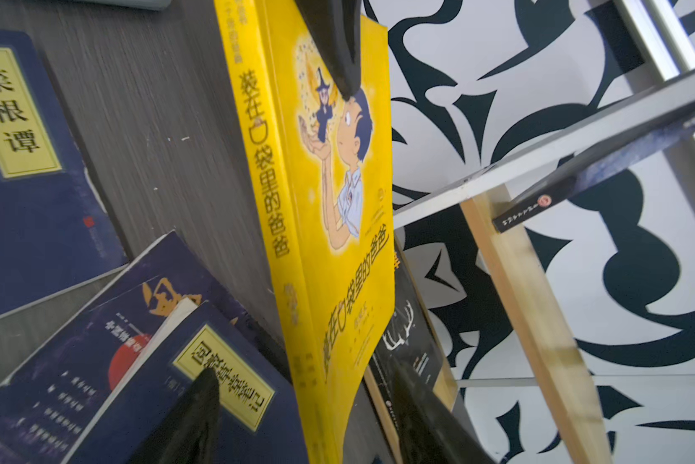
(1) Straight-line distance from the fingertips of the gripper to the yellow book located at (x=316, y=139): at most 0.047 m?
Solution: no
(2) relative to the navy book located at (x=20, y=237), is the yellow book located at (x=316, y=139) down or up in the photo
Solution: up
(3) which way does the yellow book located at (x=316, y=139) need to move to get to the navy book located at (x=20, y=237)? left or right?
Solution: left
